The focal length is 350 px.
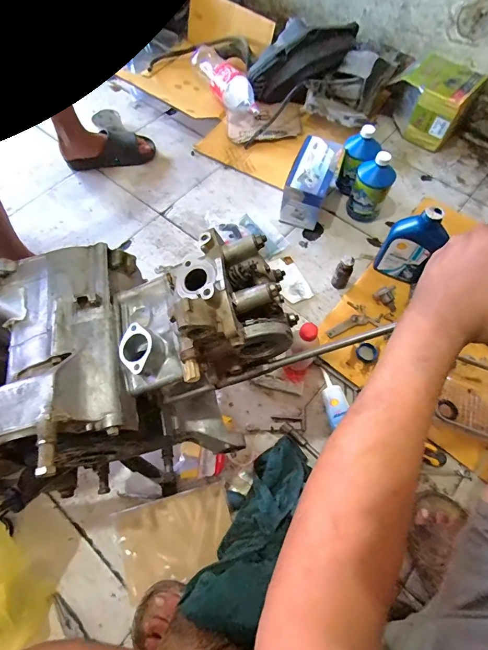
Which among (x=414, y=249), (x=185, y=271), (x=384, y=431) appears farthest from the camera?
(x=414, y=249)

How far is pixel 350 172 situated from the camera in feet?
2.971

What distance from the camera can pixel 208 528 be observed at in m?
0.607

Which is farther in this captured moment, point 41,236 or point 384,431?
point 41,236

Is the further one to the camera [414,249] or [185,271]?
[414,249]

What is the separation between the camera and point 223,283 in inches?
12.82

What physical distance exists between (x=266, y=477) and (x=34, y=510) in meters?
0.422

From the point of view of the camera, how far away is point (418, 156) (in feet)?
3.475

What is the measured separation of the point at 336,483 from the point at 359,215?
0.821 metres

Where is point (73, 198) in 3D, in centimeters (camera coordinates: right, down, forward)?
(-47.9, -35.7, 99.9)

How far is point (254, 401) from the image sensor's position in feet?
2.373

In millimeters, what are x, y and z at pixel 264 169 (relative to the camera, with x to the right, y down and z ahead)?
(59, -450, 1021)

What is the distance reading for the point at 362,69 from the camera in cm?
104.2

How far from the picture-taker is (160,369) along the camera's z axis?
355 mm

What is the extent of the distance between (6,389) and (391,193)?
1001 mm

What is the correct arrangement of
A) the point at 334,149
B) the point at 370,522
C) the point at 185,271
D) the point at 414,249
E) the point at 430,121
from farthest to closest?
the point at 430,121 > the point at 334,149 > the point at 414,249 > the point at 185,271 > the point at 370,522

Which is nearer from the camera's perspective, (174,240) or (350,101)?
(174,240)

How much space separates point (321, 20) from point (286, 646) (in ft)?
5.050

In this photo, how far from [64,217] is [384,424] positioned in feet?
3.265

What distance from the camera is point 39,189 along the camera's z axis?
1037mm

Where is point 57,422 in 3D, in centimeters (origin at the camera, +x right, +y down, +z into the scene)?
(-15.5, 8.1, 29.4)

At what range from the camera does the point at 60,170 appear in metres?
1.072

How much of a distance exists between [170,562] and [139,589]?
0.060m
